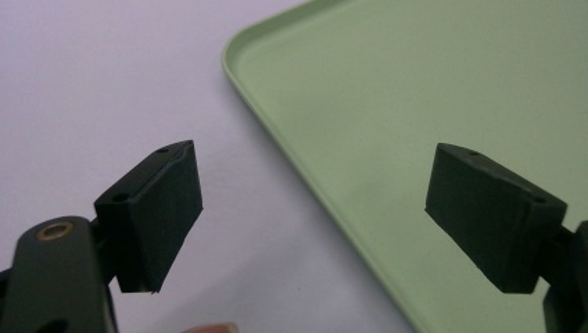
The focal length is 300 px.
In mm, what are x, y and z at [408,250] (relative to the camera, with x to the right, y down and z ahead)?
(56, 41, 147)

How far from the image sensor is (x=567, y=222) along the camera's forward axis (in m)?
0.150

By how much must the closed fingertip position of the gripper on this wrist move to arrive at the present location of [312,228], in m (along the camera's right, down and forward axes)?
(0.005, 0.037, 0.049)

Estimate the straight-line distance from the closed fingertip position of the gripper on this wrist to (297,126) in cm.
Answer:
7.9

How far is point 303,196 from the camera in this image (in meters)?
0.166

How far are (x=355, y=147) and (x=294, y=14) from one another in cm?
12.0

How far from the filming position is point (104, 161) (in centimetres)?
18.0

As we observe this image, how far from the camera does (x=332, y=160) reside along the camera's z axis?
0.173 m

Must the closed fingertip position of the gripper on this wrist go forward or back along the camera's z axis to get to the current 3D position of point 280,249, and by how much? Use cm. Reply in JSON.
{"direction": "forward", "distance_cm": 4.4}

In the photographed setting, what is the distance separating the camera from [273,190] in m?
0.168

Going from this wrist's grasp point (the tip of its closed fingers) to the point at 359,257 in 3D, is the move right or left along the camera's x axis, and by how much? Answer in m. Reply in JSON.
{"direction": "right", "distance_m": 0.028}

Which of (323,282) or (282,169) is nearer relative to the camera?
(323,282)

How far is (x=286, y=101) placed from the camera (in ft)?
0.638

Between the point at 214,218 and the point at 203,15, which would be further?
the point at 203,15

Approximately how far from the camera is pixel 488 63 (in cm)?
20.7

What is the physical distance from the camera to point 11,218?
0.165 m

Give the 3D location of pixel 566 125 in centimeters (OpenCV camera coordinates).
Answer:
(16.4, -2.5, 18.0)

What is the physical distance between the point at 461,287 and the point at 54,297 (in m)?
0.150

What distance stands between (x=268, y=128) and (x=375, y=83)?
0.261 ft

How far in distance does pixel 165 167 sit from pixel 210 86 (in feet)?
0.449

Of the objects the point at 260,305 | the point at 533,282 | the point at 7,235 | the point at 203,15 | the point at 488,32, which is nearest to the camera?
the point at 533,282

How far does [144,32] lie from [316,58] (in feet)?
0.460

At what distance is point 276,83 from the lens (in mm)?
202

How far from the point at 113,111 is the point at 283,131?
11.6cm

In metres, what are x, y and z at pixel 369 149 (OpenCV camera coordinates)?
(0.044, -0.010, 0.176)

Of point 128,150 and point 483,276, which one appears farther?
point 128,150

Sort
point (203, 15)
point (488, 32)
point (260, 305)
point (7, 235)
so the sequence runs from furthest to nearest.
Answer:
point (203, 15), point (488, 32), point (7, 235), point (260, 305)
